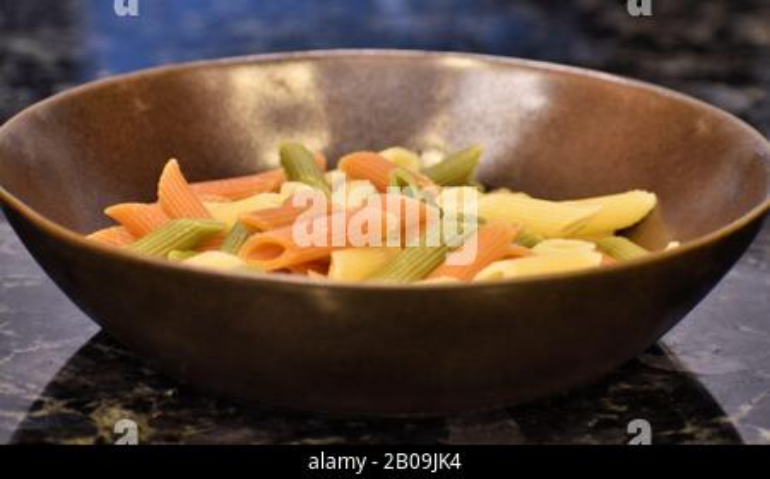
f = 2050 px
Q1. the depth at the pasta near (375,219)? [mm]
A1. 661 mm.

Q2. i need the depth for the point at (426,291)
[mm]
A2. 569 mm.

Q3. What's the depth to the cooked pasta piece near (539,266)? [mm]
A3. 646 mm.

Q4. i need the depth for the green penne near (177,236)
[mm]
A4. 674 mm.

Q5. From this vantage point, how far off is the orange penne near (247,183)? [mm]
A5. 761 mm.

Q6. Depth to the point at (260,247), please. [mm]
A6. 672 mm.

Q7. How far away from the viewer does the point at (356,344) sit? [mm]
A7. 582 mm.

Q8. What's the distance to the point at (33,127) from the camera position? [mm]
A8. 707 mm.

